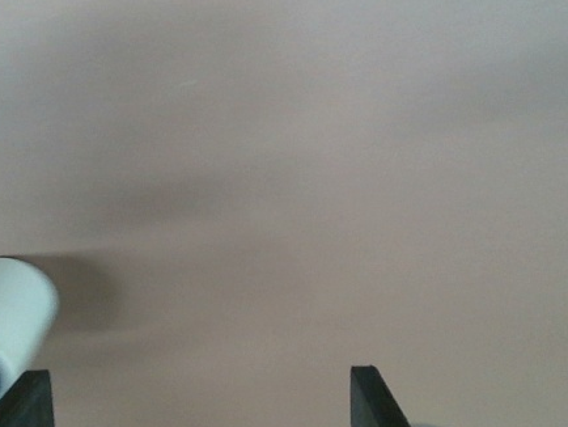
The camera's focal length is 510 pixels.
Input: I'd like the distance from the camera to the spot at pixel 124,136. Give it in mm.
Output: 355 mm
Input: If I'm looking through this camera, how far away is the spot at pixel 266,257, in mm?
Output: 404 mm
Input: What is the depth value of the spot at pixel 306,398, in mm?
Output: 469 mm
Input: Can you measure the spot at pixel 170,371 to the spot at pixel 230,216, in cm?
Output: 16.5 cm
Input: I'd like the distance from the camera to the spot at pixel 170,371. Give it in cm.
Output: 45.2 cm
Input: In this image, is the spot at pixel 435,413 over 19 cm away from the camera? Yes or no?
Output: Yes
